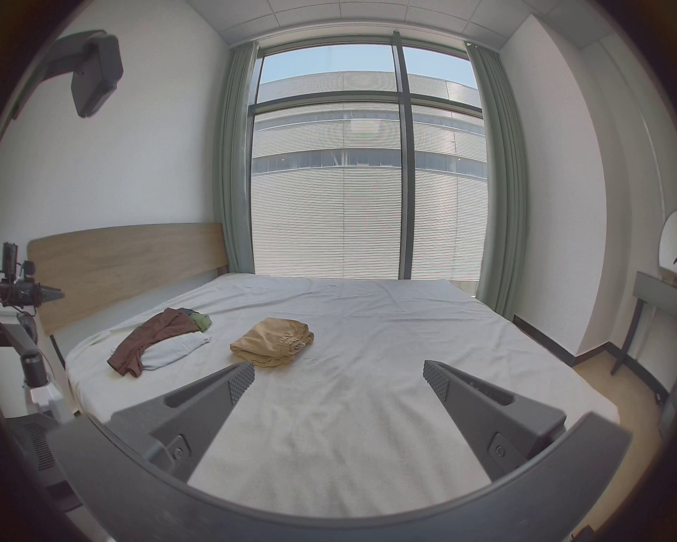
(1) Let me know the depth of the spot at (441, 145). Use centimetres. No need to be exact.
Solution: Roughly 124 centimetres.
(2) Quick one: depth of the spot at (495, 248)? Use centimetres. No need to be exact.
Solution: Roughly 121 centimetres.
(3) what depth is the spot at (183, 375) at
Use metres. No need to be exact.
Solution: Roughly 0.40 metres.
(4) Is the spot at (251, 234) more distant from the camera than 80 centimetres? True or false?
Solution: True.
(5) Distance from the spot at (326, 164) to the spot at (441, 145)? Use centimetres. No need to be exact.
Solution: Roughly 102 centimetres.
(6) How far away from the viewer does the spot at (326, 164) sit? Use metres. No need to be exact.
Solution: Roughly 1.43 metres.
